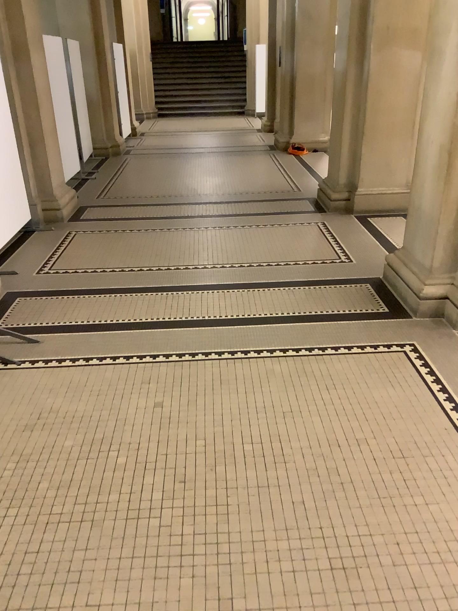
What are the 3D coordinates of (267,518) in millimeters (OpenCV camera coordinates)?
(153, 856, 1987)

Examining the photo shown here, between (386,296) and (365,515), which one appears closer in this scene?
(365,515)

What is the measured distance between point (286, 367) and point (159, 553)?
137cm

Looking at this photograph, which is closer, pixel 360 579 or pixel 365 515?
pixel 360 579

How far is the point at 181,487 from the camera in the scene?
2143 millimetres

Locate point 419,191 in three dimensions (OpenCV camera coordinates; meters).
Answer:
(1.32, -0.74, 3.50)

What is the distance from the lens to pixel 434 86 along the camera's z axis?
10.6ft

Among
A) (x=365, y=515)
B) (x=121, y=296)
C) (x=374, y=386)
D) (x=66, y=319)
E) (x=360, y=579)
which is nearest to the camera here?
(x=360, y=579)

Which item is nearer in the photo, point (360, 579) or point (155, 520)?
point (360, 579)

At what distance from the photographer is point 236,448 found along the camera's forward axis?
2.35 meters

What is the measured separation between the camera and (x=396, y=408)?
8.50ft

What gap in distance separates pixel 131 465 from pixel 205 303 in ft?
5.57

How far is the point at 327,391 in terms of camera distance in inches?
108

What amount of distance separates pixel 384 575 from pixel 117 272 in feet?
10.7

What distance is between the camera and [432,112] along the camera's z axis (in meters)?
3.27

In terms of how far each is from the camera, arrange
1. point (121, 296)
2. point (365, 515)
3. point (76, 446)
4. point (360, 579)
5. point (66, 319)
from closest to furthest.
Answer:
point (360, 579) < point (365, 515) < point (76, 446) < point (66, 319) < point (121, 296)

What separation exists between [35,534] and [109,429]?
0.63 m

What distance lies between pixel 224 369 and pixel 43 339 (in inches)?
49.7

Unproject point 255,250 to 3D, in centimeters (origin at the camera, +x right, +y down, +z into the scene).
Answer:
(25, -45, 471)

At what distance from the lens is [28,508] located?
6.77 ft

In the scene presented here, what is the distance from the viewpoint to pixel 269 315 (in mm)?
3576

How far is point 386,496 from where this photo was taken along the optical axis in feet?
6.78

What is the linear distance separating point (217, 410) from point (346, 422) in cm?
65
